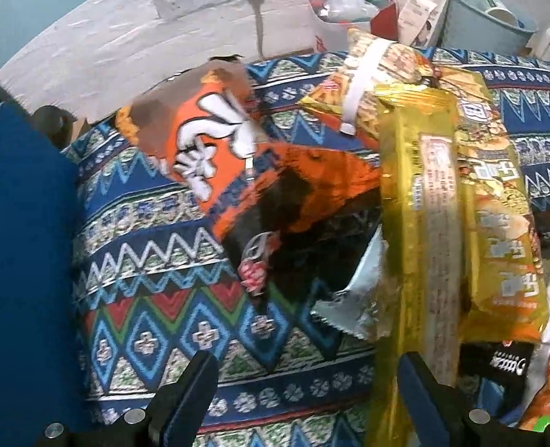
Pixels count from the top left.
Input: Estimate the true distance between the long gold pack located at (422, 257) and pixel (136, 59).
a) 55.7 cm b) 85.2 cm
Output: b
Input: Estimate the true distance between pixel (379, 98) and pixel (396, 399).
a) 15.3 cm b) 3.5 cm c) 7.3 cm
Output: a
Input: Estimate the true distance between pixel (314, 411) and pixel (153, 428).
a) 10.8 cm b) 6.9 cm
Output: a
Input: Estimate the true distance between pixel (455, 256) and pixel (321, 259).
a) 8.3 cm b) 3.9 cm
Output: a
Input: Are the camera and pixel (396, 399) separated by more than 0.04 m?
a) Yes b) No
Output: a
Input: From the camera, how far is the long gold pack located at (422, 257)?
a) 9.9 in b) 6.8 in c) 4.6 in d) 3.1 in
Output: c
